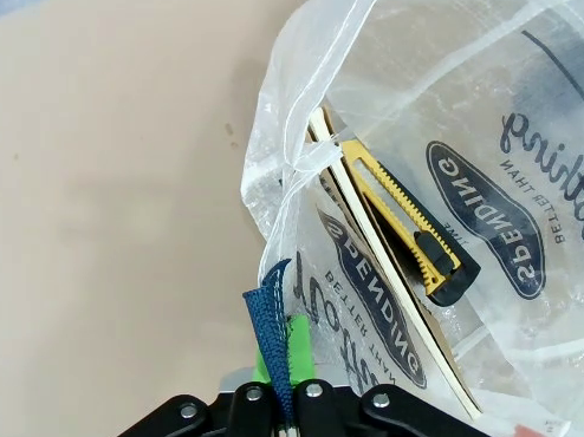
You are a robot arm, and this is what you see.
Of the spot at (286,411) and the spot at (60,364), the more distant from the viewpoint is the spot at (60,364).
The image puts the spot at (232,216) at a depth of 34.9 cm.
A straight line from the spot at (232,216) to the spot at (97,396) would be 20.4 cm long.
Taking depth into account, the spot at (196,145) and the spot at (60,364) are 22.9 cm apart.
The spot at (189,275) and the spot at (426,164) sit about 21.0 cm from each other.
